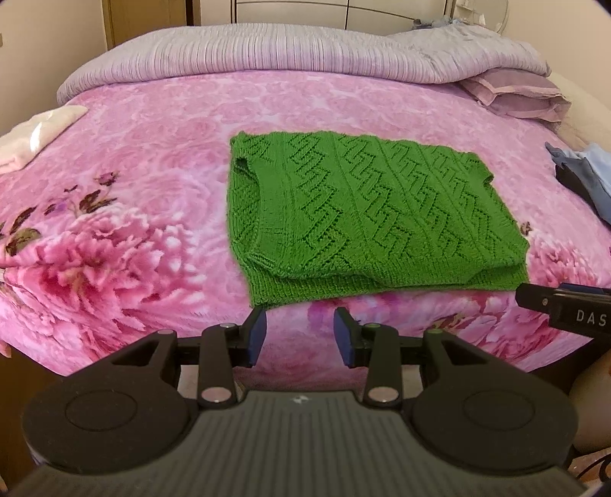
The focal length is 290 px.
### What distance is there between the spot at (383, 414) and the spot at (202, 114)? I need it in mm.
about 648 mm

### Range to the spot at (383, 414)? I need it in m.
about 0.054 m

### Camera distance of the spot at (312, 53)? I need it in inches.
about 30.1 in

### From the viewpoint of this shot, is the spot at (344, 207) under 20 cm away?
no

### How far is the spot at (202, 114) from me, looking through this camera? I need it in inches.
about 22.1 in

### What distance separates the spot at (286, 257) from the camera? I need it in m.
about 0.268 m

